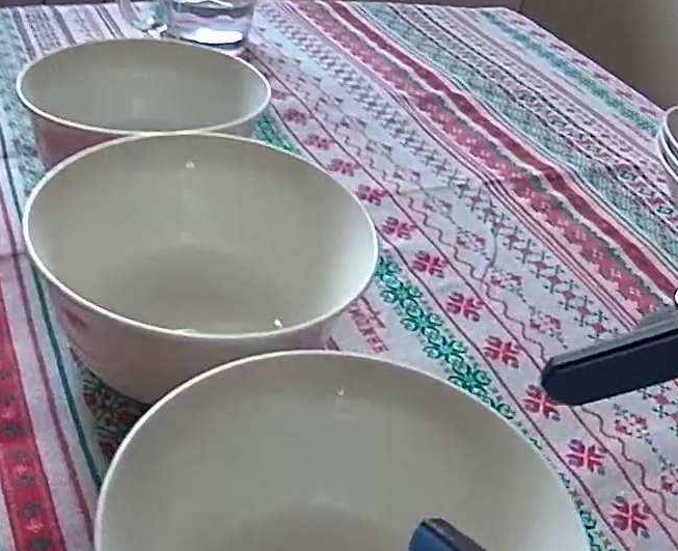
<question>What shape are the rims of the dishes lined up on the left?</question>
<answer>Round</answer>
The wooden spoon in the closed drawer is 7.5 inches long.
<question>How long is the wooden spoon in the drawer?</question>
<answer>7.5 inches</answer>
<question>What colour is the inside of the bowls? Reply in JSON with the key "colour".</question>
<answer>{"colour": "cream"}</answer>
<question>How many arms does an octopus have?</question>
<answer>Eight arms</answer>
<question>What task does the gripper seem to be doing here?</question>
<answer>It seems to be handling or arranging dishes on a table.</answer>
<question>which is nearer, the spot at 576,378 or the spot at 107,231</question>
<answer>the spot at 576,378</answer>
<question>The spot at 436,326: more than 20 in from the lens or not? (yes/no)</question>
<answer>no</answer>
<question>What depth does the camera see the table located at 469,147 at?</question>
<answer>17.8 in</answer>
